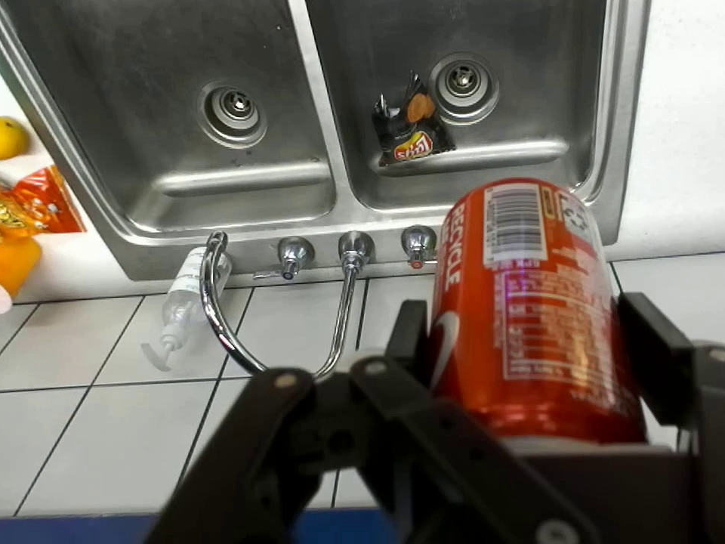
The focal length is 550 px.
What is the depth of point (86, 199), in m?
0.856
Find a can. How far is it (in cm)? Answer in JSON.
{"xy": [528, 302], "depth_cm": 13.7}
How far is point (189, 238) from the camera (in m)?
0.906
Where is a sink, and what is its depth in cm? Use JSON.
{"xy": [320, 99], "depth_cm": 74.7}
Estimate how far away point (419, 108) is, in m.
0.828
